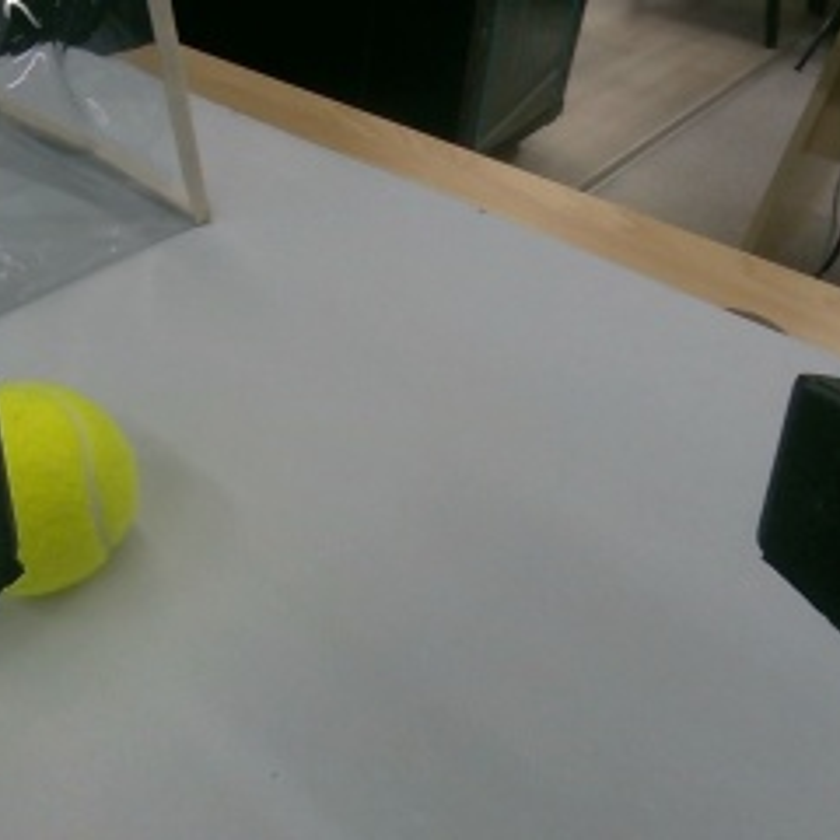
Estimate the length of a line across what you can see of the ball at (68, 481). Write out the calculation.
Real size ≈ 6.1 cm
Edges: (62, 386), (76, 585)
Size in pixels = √((76 − 62)² + (585 − 386)²) = 199 px
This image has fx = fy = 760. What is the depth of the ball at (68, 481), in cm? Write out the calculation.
Distance = focal length × real size / size in pixels = 760 × 6.1 / 199 = 23.3 cm
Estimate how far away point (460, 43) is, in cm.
149.9
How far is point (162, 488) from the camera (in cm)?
28.4
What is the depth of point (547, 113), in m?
2.060
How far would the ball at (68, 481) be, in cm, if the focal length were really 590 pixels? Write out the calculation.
Distance = focal length × real size / size in pixels = 590 × 6.1 / 199 = 18.1 cm
